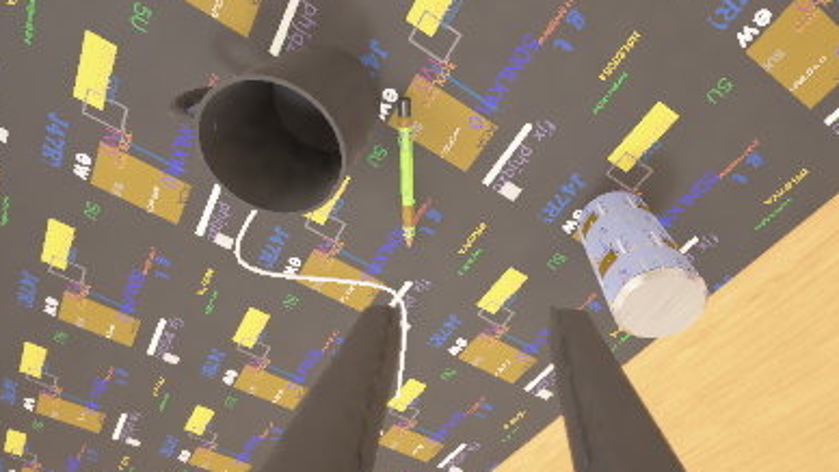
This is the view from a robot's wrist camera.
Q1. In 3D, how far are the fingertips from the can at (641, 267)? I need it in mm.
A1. 247 mm

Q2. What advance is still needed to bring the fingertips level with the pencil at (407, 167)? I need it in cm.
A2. 28.3 cm

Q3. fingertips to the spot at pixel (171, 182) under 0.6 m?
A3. yes

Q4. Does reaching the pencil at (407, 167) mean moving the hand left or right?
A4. left

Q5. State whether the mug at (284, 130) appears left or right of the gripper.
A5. left

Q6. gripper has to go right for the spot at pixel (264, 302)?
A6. no

